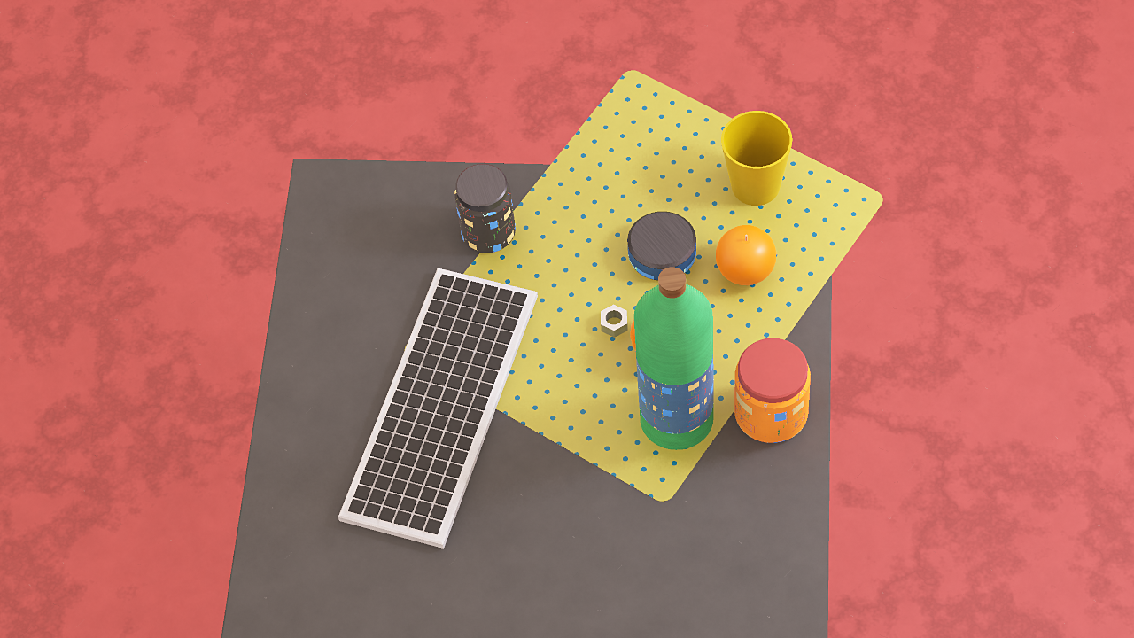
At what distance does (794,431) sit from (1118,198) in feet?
4.67

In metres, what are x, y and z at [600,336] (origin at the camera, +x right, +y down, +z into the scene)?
(0.041, 0.021, 2.956)

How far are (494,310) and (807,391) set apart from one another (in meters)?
0.41

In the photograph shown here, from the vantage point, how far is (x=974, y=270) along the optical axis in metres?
4.01

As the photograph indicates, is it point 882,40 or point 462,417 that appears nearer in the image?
point 462,417

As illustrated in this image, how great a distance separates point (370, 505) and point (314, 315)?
0.944 ft

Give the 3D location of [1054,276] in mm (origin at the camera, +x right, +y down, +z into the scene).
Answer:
(805, -69, 3996)

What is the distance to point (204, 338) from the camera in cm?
402.4

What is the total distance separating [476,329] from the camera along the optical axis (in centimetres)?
295.1

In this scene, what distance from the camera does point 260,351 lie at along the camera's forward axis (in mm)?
4006

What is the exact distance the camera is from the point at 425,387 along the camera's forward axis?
2.91 metres

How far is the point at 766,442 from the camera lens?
286.8cm

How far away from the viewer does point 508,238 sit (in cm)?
301.5

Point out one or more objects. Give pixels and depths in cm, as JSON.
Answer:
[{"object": "bottle", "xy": [674, 362], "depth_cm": 269.3}, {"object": "jar", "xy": [485, 208], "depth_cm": 294.1}]

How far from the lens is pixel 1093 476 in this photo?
3.80 meters

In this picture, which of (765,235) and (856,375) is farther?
(856,375)

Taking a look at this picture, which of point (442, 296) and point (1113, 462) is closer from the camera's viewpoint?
point (442, 296)

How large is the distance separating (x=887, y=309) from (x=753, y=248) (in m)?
1.09
